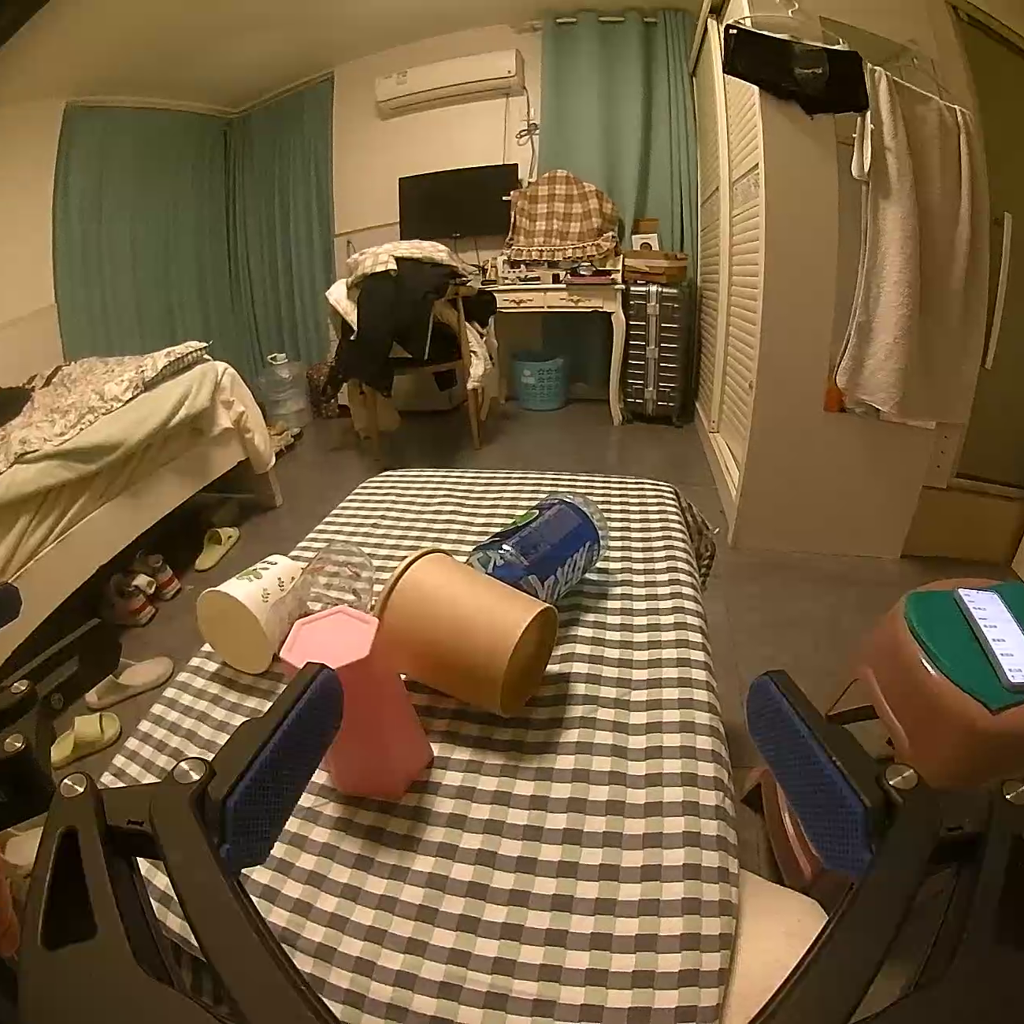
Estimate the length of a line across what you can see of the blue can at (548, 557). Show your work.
Physical size ≈ 6.5 cm
Edge pixels: (519, 516), (570, 588)
Size in the image = √((570 − 519)² + (588 − 516)²) = 88 px
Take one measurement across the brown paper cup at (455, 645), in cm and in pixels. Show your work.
Physical size ≈ 7.1 cm
Edge pixels: (434, 687), (490, 578)
Size in the image = √((490 − 434)² + (687 − 578)²) = 123 px
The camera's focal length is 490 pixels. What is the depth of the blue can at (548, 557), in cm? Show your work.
Depth = focal length × physical size ÷ size in the image = 490 × 6.5 ÷ 88 = 36.2 cm
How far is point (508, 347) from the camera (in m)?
2.65
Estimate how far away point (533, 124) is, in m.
2.00
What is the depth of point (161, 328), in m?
2.18
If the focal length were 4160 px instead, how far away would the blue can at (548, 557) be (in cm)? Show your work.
Depth = focal length × physical size ÷ size in the image = 4160 × 6.5 ÷ 88 = 307.3 cm
